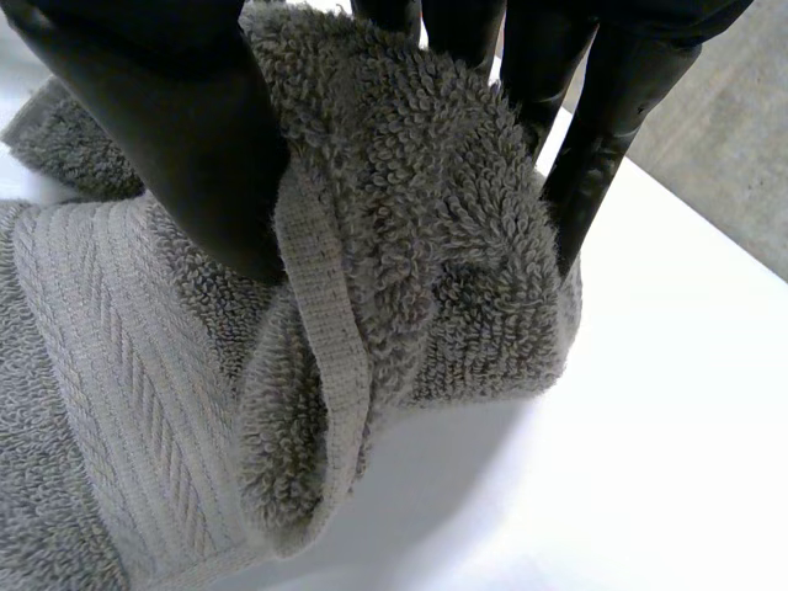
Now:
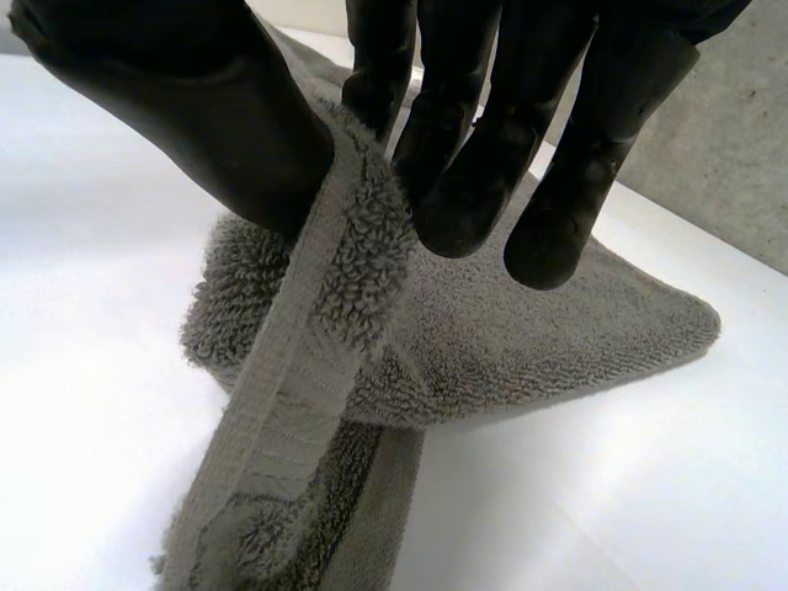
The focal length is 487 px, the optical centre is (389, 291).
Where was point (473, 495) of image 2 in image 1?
[418, 484]
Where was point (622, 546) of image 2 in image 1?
[550, 551]
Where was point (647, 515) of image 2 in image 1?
[583, 526]
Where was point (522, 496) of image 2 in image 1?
[466, 492]
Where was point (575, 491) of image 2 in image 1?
[519, 494]
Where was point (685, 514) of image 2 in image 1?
[622, 530]
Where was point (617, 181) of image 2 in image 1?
[656, 180]
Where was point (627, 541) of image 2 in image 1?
[557, 547]
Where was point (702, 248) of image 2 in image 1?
[729, 262]
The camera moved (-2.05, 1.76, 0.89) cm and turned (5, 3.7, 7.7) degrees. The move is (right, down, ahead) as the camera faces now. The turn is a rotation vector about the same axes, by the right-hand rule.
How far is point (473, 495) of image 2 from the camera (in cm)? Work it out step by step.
Same point in image 1: (418, 484)
Lens distortion: small
With the camera's turn undone = (418, 484) rotated by (-5, -3.7, -7.7) degrees = (417, 530)
Disparity in x = 417 − 473 = -56 px
Pixels from centre = 417 − 389 = 28 px
Depth = (focal length × move right − pixels from centre × move ahead) / disparity = (487 × (-2.05) − 28 × 0.89) / (-56) = (-998.35 − 24.92) / (-56) = -1023.27 / (-56) = 18.3 cm
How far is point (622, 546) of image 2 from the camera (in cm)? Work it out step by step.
Same point in image 1: (550, 551)
Lens distortion: small
With the camera's turn undone = (550, 551) rotated by (-5, -3.7, -7.7) degrees = (560, 579)
Disparity in x = 560 − 622 = -62 px
Pixels from centre = 560 − 389 = 171 px
Depth = (focal length × move right − pixels from centre × move ahead) / disparity = (487 × (-2.05) − 171 × 0.89) / (-62) = (-998.35 − 152.19) / (-62) = -1150.54 / (-62) = 18.6 cm
